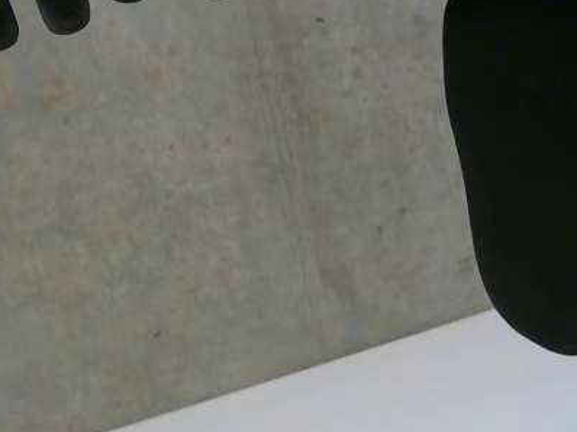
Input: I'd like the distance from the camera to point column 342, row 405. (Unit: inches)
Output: approx. 25.9 in
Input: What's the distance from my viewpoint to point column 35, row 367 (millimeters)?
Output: approx. 650 mm
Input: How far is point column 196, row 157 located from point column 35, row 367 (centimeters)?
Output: approx. 31.3 cm
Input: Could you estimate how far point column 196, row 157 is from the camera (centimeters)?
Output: approx. 67.1 cm
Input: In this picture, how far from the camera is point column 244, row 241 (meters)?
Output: approx. 0.702 m
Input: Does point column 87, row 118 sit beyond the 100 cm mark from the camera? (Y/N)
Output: N
